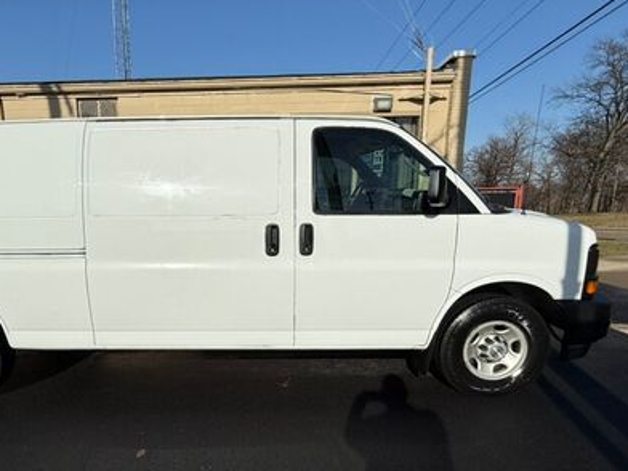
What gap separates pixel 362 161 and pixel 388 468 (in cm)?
231

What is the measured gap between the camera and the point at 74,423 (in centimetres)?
334

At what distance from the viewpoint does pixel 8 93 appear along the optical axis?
1095 cm

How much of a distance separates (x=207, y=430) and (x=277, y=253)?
4.76 ft

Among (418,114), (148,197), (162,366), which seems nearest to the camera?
(148,197)

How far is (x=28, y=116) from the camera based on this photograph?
11.2 metres

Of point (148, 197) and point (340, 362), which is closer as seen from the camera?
point (148, 197)

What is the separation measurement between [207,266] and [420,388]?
2.17 metres

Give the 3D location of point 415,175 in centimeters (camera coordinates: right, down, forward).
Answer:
(78, -46, 403)

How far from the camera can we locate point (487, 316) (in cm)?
406

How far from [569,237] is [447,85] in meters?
8.61

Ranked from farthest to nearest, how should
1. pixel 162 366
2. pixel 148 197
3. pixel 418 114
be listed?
pixel 418 114 → pixel 162 366 → pixel 148 197

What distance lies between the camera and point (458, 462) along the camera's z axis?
3086 mm

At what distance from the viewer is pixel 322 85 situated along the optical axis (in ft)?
38.3

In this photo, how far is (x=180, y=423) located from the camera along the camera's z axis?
3.42 meters

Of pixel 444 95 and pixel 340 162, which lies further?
pixel 444 95

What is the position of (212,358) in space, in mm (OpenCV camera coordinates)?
(-1097, 1320, 4907)

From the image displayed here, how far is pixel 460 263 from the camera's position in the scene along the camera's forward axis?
3984 mm

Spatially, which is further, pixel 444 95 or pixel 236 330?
pixel 444 95

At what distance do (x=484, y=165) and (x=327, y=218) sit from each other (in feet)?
198

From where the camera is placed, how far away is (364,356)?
16.1 ft

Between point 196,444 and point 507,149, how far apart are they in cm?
6293

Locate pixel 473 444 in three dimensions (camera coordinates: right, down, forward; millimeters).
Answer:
(1089, 1456, 3325)
